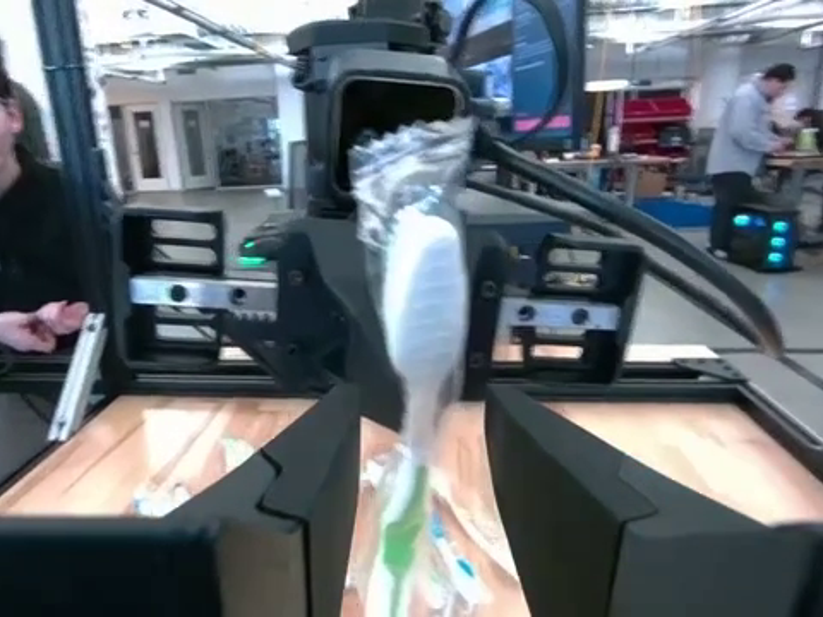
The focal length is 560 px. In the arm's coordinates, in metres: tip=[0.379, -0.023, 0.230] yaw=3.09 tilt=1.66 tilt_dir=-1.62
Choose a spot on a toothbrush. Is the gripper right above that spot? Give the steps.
Toothbrush: pixel (426, 288)
Where the gripper would land: (424, 404)
Offset right in the picture: about 0.000 m
Offset up in the picture: about -0.003 m
Picture right, in the arm's axes = (cos(yaw), sin(yaw)) = (cos(3.09), sin(3.09)) = (-0.999, 0.052)
Picture up, in the arm's axes = (-sin(yaw), cos(yaw)) = (-0.052, -0.999)
Move = offset right * picture right + offset up * picture up = 0.000 * (-0.999, 0.052) + (-0.003) * (-0.052, -0.999) = (0.000, 0.003) m
Goal = tip + move = (0.379, -0.023) + (0.000, 0.003) = (0.379, -0.020) m
Distance to move = sqrt(0.000^2 + 0.003^2) = 0.003 m
Lined up (within 0.02 m)? 0.003 < 0.02, so yes
